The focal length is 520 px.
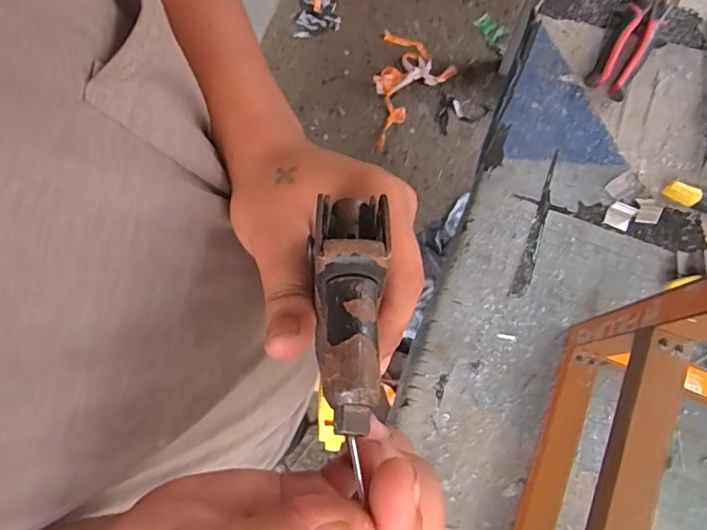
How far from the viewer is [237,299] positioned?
0.882 ft

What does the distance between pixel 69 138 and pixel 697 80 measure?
63.8 centimetres

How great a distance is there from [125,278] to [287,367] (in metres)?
0.14

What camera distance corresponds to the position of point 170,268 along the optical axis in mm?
227

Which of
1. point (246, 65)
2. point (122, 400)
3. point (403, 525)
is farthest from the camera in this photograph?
point (246, 65)

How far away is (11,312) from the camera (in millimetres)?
171

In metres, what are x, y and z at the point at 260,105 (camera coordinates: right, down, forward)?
(-0.048, -0.083, 0.264)

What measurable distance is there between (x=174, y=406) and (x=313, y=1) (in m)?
1.51

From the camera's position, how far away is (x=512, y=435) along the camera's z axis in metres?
0.48

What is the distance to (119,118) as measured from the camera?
193 millimetres

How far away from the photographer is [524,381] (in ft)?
1.63

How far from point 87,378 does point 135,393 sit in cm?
2.6

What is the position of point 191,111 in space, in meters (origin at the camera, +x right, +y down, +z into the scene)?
(-0.078, -0.074, 0.246)

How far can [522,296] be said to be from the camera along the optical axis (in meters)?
0.51

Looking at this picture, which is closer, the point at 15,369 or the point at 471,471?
the point at 15,369

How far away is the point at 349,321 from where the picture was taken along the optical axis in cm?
16.7

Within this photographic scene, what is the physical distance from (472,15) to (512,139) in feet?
3.75

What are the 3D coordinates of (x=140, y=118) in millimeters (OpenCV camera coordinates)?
(-85, -58, 203)

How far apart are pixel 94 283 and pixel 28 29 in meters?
0.09

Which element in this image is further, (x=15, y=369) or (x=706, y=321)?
(x=706, y=321)

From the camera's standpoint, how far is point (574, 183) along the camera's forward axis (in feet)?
1.77

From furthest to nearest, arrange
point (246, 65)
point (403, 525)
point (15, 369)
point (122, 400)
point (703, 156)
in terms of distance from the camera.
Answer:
point (703, 156) > point (246, 65) > point (122, 400) > point (15, 369) > point (403, 525)

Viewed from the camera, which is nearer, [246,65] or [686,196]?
[246,65]
